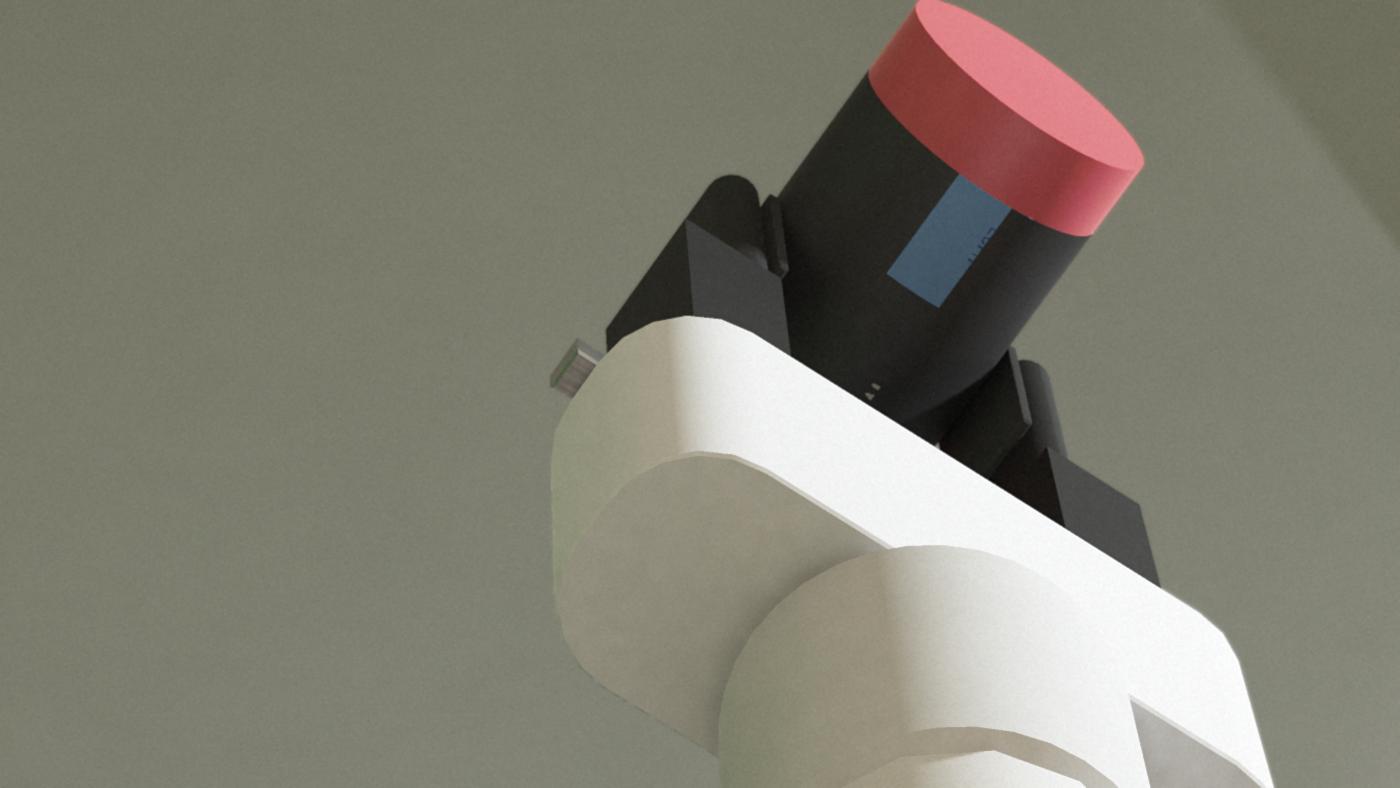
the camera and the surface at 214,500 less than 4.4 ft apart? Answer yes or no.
no
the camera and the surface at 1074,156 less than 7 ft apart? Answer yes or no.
yes
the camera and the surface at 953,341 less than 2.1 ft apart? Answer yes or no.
no
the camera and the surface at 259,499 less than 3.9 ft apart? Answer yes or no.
no
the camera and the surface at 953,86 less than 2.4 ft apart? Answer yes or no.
no
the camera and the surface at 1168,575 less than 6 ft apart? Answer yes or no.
no
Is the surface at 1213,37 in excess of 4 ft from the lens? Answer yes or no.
yes
